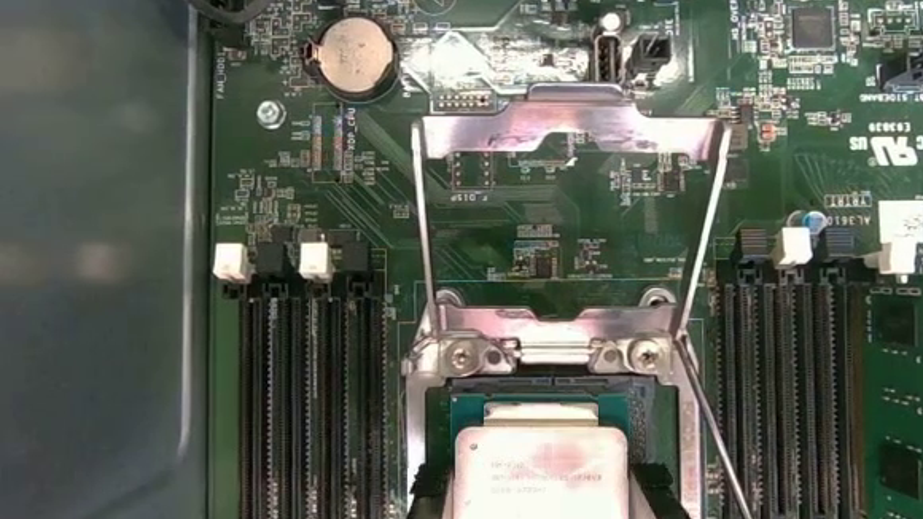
how wide the round coin battery at (x=350, y=53) is, in inches? 0.9 inches
How much distance separates the camera from the round coin battery at (x=350, y=53), in inches? 6.4 inches
